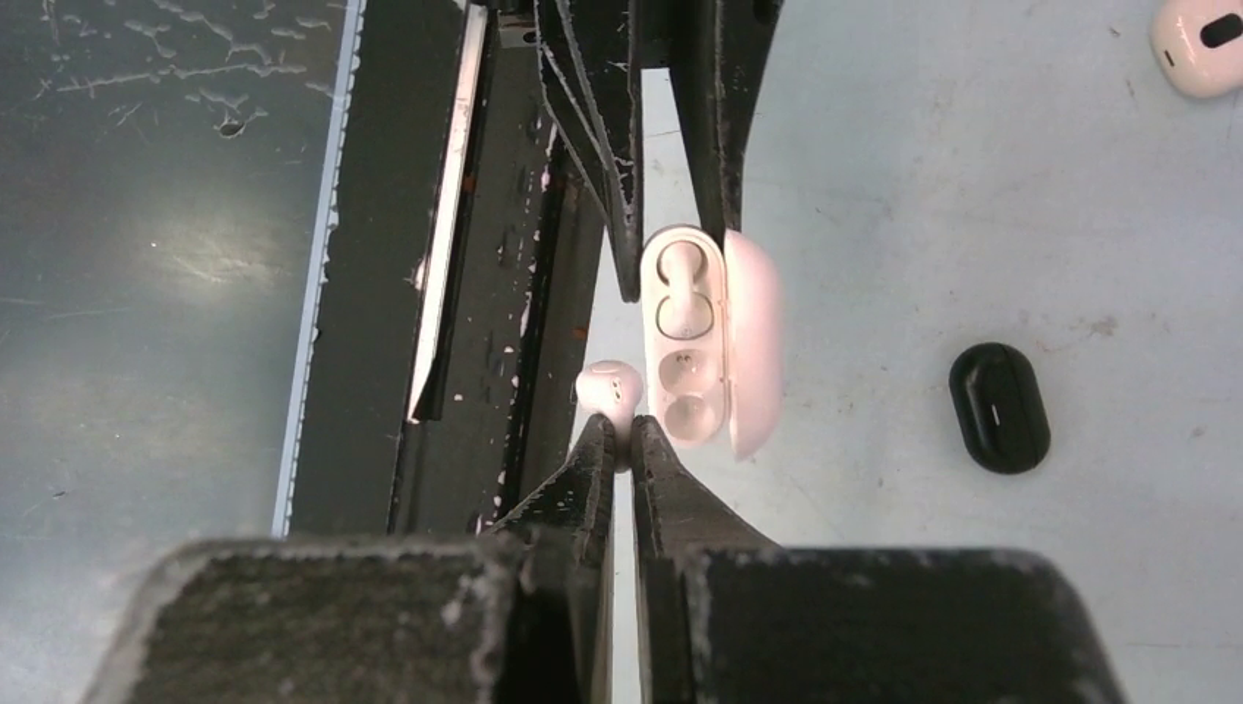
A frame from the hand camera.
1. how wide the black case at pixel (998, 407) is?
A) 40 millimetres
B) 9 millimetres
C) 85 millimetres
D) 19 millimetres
A
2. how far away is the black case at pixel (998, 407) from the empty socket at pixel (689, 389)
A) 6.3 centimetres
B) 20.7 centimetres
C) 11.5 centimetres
B
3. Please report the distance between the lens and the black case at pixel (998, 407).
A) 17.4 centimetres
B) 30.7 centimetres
B
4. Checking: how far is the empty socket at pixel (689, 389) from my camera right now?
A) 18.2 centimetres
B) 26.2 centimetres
A
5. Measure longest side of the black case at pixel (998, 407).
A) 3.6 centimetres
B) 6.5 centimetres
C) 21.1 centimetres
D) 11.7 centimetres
B
